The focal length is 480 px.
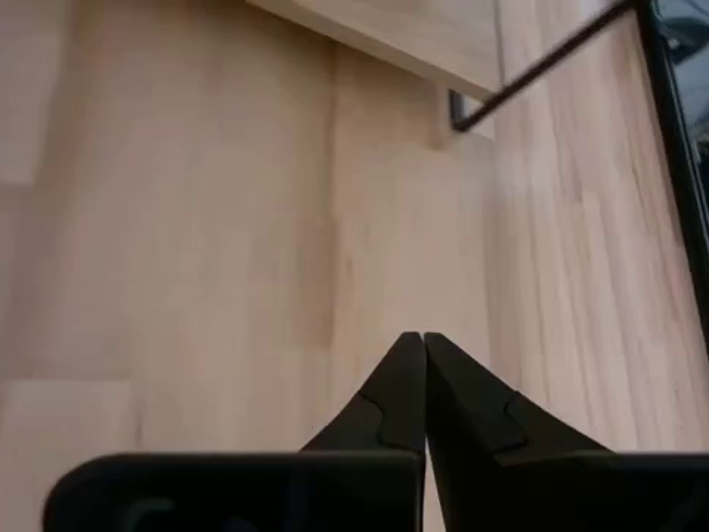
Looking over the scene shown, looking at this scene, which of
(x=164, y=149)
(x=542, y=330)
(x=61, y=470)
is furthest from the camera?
(x=542, y=330)

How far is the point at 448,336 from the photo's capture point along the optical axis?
291 mm

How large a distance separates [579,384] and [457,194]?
163 mm

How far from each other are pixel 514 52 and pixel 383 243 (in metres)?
0.237

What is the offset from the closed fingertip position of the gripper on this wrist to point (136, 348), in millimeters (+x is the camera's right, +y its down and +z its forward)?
(-110, 16, 102)

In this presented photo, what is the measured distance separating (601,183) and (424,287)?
233 mm

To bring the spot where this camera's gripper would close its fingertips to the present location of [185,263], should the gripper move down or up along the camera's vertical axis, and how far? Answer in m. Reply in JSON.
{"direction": "up", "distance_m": 0.020}

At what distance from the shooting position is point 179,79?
0.252 m

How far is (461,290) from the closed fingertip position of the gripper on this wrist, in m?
0.203

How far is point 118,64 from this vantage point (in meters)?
0.239

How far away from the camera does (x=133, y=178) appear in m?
0.228

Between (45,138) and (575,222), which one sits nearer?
(45,138)

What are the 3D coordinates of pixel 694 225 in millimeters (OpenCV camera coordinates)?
(341, -41, 458)

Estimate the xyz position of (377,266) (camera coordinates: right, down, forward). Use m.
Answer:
(0.014, 0.000, 0.279)

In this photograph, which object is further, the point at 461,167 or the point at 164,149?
the point at 461,167

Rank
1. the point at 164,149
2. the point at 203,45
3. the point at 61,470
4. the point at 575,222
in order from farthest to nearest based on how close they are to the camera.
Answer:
the point at 575,222
the point at 203,45
the point at 164,149
the point at 61,470

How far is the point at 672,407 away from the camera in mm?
382

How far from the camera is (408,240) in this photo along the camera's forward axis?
0.295 m

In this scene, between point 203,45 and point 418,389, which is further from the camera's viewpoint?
point 203,45

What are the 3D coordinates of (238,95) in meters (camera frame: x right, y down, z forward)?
(-0.063, -0.093, 0.266)

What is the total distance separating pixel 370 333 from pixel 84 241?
143mm

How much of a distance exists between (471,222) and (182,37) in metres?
0.205

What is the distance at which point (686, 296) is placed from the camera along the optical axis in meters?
0.436

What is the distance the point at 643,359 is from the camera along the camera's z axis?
0.379 metres

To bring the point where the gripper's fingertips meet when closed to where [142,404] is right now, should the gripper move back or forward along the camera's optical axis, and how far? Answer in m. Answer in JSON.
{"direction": "forward", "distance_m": 0.097}

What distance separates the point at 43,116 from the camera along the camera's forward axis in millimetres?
217

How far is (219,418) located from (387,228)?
141 millimetres
